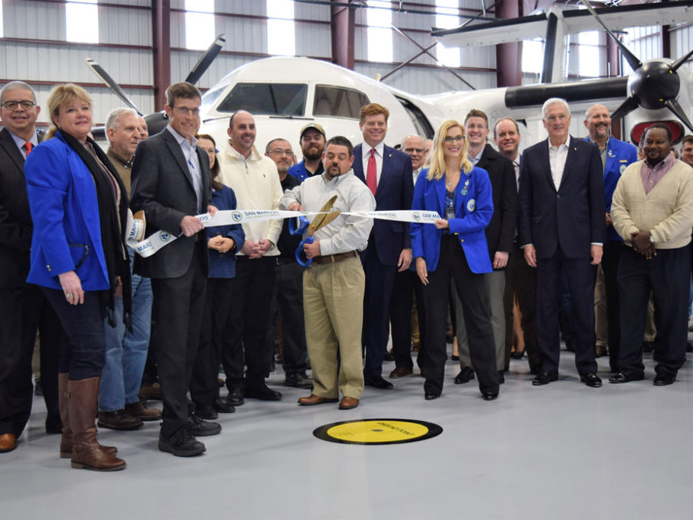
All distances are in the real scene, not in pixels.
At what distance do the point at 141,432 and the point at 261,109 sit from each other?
453cm

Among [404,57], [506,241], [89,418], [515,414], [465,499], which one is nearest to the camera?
[465,499]

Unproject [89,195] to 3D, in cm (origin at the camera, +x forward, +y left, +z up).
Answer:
(319, 117, 29)

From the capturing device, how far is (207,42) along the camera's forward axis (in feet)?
65.2

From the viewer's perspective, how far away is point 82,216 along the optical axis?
3.17m

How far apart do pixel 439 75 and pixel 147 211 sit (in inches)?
808

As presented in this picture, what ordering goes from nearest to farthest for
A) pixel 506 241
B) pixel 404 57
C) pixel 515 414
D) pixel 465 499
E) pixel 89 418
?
pixel 465 499 < pixel 89 418 < pixel 515 414 < pixel 506 241 < pixel 404 57

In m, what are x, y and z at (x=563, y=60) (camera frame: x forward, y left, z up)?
(11.44, -3.56, 3.28)

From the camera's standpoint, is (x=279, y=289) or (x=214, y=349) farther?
(x=279, y=289)

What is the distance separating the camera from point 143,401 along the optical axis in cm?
454

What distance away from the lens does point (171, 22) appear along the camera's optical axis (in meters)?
19.5

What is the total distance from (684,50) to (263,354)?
81.9ft

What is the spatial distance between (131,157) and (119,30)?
16.4 m

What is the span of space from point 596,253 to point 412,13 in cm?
1841

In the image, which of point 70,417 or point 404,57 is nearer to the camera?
point 70,417

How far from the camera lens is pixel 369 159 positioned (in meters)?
5.13

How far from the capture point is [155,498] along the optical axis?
2771 mm

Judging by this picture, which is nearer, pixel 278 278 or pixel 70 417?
pixel 70 417

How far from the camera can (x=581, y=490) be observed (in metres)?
2.73

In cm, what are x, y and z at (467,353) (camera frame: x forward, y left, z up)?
(524, -91, -70)

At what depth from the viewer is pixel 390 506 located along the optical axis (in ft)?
8.53

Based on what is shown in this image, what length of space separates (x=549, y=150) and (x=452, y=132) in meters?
0.94

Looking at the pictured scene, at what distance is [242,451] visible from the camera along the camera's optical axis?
11.4 feet
